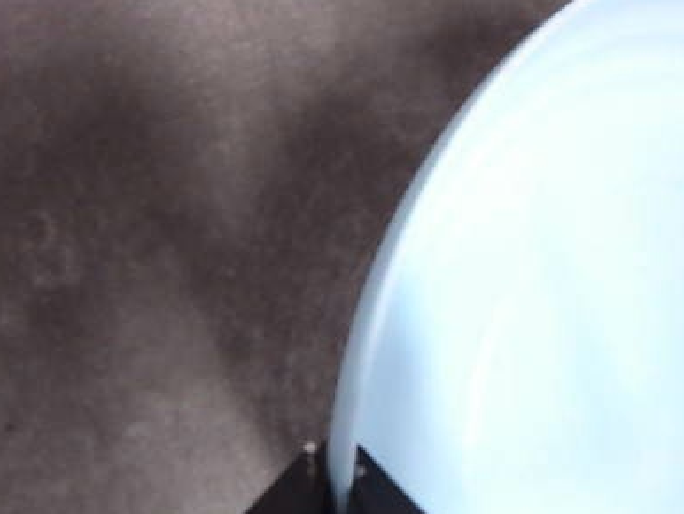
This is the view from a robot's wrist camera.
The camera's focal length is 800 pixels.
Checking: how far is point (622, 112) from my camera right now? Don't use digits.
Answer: Seventeen centimetres.
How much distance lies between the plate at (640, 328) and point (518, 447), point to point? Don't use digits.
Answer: Four centimetres.
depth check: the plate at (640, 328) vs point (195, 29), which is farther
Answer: Point (195, 29).
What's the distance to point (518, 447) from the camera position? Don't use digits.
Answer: Seventeen centimetres.
